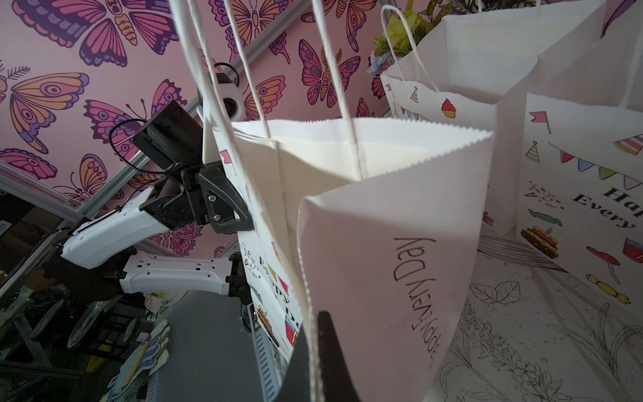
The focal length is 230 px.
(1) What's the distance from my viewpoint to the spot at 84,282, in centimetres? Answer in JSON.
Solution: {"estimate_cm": 37.8}
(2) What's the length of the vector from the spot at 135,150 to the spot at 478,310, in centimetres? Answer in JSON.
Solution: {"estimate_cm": 82.5}
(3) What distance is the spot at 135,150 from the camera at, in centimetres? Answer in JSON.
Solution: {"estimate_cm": 60.0}
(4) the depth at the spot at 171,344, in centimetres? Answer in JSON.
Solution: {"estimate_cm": 70.9}
